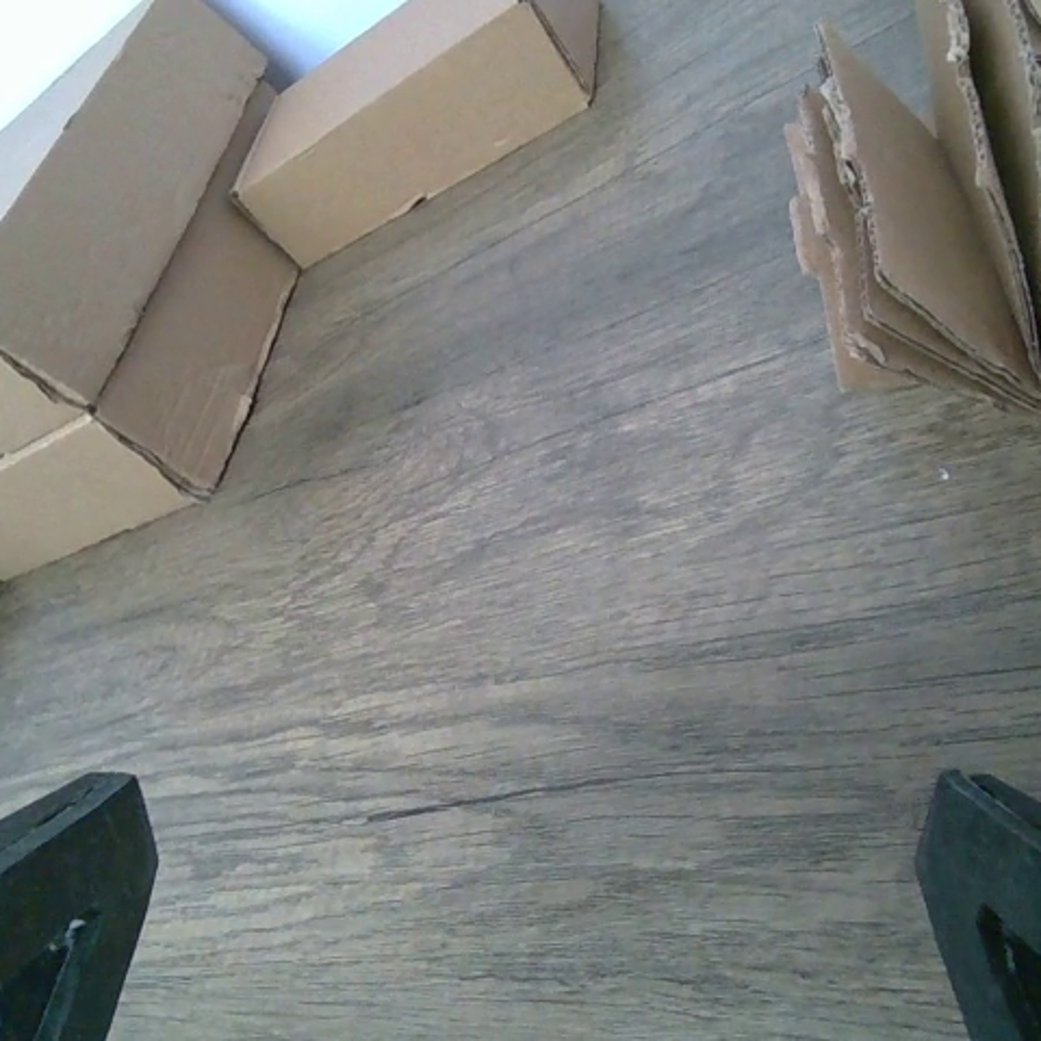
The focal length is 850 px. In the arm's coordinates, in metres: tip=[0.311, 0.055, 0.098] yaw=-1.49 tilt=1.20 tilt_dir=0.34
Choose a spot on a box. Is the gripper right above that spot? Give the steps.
Box: pixel (452, 81)
Spot straight below the gripper: (801, 966)
Gap right in the image ≈ -0.067 m
Gap up in the image ≈ 0.342 m
Image right, in the arm's axes = (cos(yaw), sin(yaw)) = (cos(-1.49), sin(-1.49)) = (0.081, -0.997)
Image up, in the arm's axes = (-sin(yaw), cos(yaw)) = (0.997, 0.081)
Move = gap right × image right + gap up × image up = -0.067 × (0.081, -0.997) + 0.342 × (0.997, 0.081) = (0.336, 0.095) m
New position = tip + move = (0.311, 0.055) + (0.336, 0.095) = (0.647, 0.150) m
Distance to move = √(0.336² + 0.095²) = 0.349 m
Lined up (within 0.02 m)? 0.349 ≥ 0.02, so no
